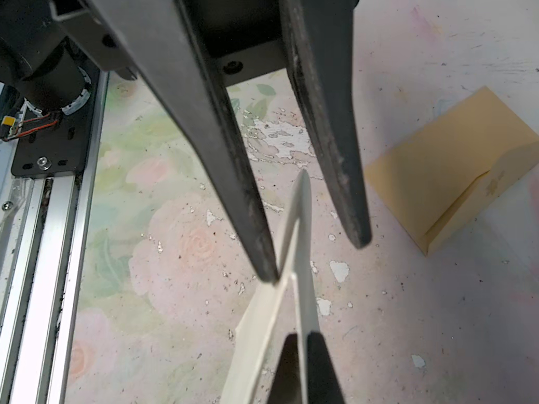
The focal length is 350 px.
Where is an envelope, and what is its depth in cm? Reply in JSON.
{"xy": [462, 159], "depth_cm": 42.3}
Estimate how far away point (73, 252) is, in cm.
34.9
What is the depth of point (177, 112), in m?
0.08
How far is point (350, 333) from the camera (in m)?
0.33
